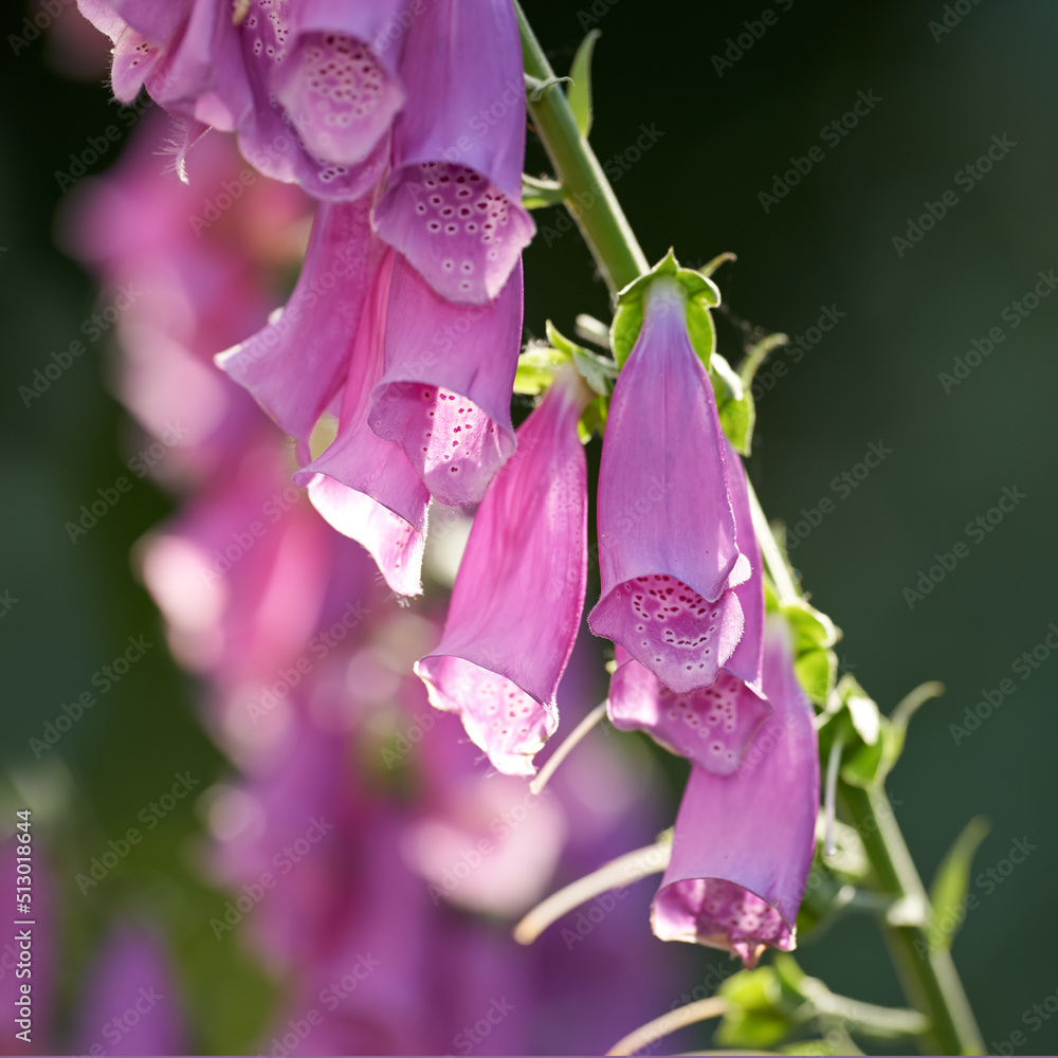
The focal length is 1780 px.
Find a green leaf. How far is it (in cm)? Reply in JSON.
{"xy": [954, 883], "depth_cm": 24.8}
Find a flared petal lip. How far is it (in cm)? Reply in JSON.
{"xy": [471, 721], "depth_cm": 21.1}
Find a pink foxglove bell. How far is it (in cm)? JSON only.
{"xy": [517, 593], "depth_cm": 20.5}
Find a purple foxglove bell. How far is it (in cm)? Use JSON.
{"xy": [668, 510], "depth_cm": 19.4}
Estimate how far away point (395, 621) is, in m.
0.363
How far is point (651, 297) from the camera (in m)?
0.206
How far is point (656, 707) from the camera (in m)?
0.208
